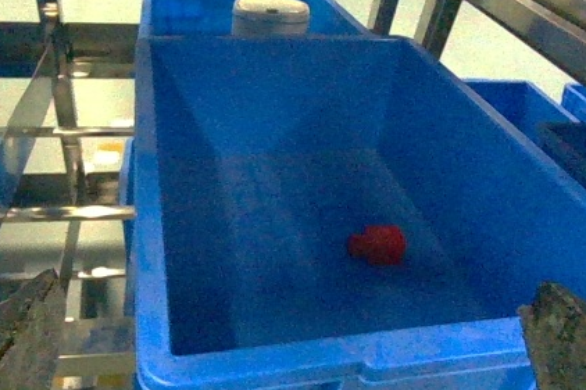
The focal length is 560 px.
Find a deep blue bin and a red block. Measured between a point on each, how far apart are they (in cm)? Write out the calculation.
Deep blue bin: at (264, 369), depth ≈ 28.1 cm
Red block: at (377, 244), depth ≈ 59.2 cm
Difference in the image plane ≈ 13.3 cm
Depth difference = 59.2 - 28.1 = 31.1 cm
Straight-line distance = sqrt(difference in the image plane^2 + depth difference^2) = sqrt(13.3^2 + 31.1^2) = 33.8 cm
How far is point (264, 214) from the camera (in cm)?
67.1
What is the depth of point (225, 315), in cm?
53.9
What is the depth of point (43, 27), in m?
1.069
